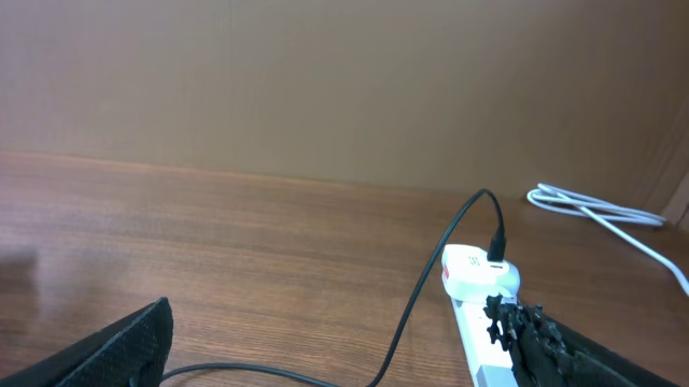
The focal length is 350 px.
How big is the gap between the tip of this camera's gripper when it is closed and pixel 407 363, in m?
0.239

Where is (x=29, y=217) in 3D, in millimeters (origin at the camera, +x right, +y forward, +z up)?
(-409, 454, -33)

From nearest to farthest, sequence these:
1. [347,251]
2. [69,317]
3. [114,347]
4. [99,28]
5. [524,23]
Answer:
1. [114,347]
2. [69,317]
3. [347,251]
4. [524,23]
5. [99,28]

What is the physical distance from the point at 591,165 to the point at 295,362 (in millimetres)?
590

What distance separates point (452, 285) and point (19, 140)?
791 mm

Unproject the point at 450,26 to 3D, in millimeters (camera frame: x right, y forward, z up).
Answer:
(164, 521, 250)

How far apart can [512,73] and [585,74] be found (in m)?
0.109

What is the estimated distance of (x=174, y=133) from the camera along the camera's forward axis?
620 mm

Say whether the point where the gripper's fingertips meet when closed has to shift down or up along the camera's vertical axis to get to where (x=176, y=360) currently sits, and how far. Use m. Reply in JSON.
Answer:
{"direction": "down", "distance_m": 0.103}

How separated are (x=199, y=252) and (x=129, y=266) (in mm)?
73

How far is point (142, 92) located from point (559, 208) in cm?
74.1

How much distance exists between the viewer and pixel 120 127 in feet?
2.039

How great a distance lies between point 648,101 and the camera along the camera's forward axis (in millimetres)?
545

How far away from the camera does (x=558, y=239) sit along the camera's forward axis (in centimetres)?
51.3

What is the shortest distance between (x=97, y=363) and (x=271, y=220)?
433 mm

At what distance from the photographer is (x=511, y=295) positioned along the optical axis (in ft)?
1.093

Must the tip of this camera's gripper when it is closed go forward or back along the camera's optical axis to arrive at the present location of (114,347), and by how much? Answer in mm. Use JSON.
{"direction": "back", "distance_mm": 25}

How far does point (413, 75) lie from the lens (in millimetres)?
555

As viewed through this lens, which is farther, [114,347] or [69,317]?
[69,317]

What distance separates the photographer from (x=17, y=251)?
1.286 ft

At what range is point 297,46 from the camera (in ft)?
1.793

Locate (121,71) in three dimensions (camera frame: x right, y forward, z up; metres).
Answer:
(-0.369, 0.580, 0.203)

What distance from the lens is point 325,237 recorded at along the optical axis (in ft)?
1.536

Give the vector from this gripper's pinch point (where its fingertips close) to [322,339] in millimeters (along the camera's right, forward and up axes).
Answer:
(-17, 220, -98)

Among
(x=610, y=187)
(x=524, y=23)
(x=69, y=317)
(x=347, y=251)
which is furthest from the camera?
(x=610, y=187)

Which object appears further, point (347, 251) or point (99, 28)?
point (99, 28)

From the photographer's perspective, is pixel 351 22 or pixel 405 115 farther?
pixel 405 115
